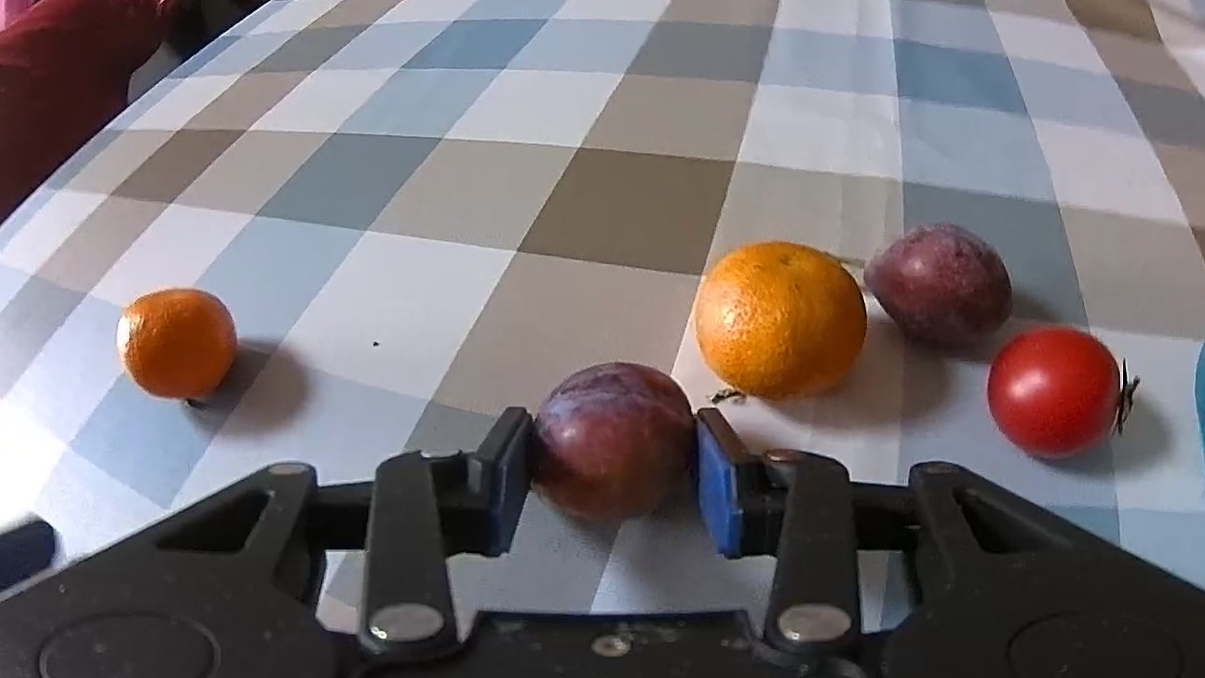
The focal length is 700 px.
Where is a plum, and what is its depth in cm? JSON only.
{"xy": [615, 435], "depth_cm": 12.9}
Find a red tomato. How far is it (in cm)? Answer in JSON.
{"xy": [1060, 389], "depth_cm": 13.9}
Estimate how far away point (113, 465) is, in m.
0.179
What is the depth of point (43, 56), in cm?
39.4
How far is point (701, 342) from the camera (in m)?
0.173
